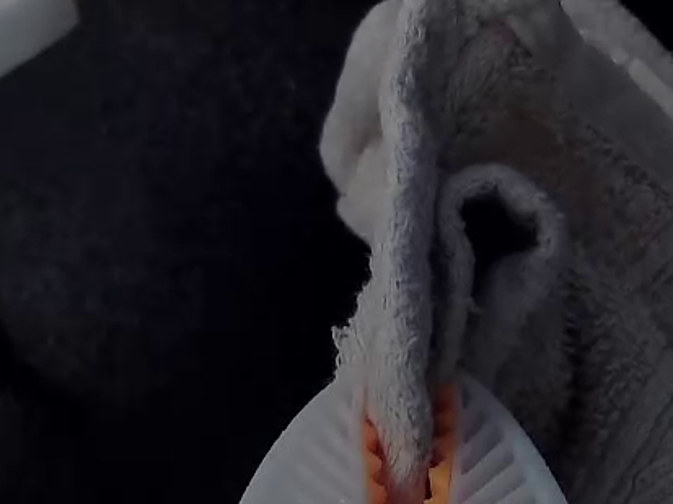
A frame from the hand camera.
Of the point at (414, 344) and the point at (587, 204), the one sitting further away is the point at (587, 204).
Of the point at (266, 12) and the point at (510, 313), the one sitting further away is the point at (266, 12).
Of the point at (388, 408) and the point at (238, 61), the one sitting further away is the point at (238, 61).
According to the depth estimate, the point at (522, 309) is 149 mm from the camera.
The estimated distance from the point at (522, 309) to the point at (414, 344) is 33 mm.
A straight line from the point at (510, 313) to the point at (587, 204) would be 34 mm long.
